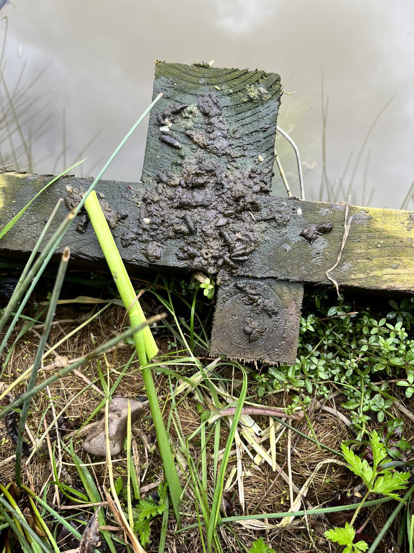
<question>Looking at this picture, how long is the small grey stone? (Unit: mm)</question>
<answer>My estimate is 50 millimetres.</answer>
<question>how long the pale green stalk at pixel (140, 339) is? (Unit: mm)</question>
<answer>I'd guess 222 millimetres.</answer>
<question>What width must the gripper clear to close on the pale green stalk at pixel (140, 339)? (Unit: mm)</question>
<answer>It's about 12 millimetres across.</answer>
